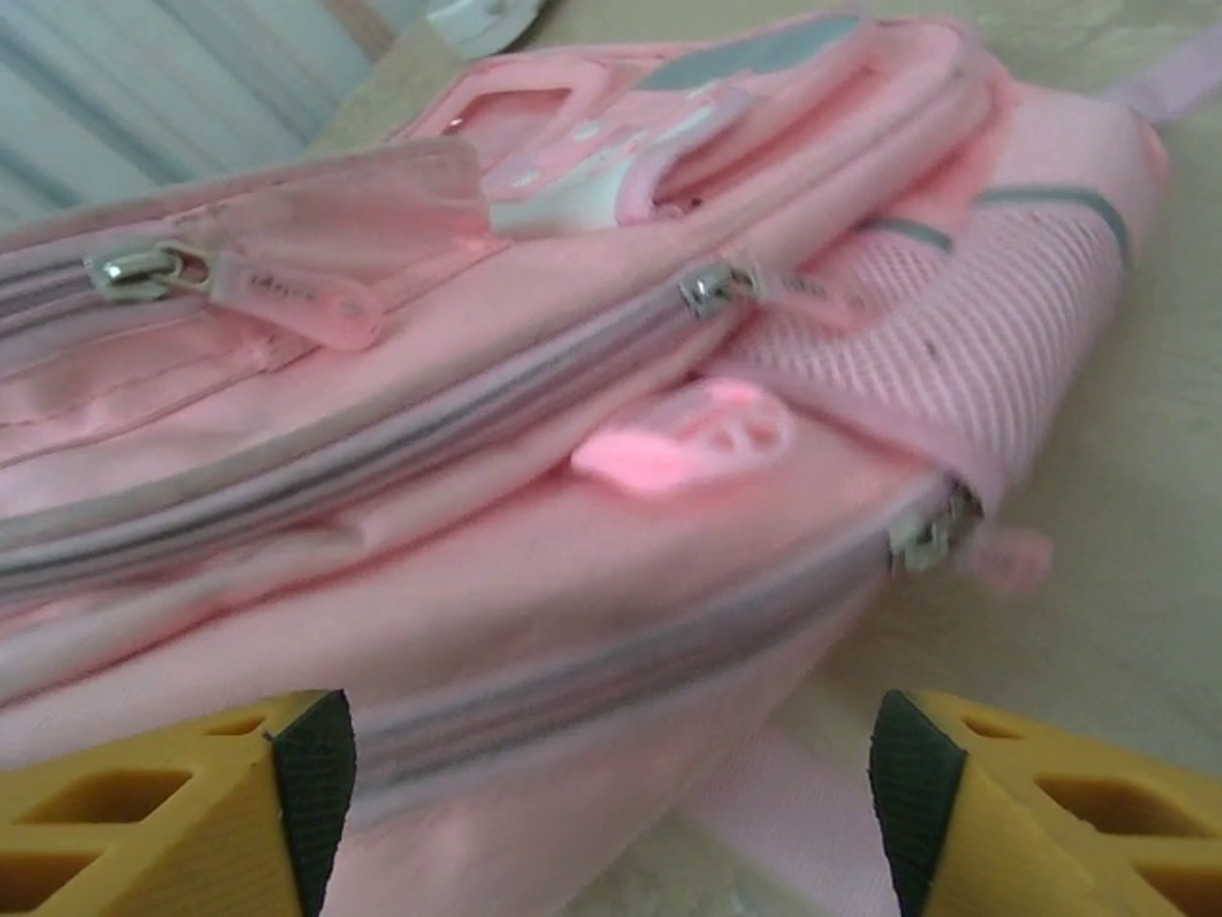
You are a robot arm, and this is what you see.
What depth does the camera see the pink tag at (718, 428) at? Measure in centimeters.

I'd estimate 14.2 cm.

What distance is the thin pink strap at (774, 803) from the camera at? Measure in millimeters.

Depth: 218 mm.

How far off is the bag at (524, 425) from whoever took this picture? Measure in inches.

The depth is 5.7 in.

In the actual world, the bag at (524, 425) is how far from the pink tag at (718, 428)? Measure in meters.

It's about 0.037 m.

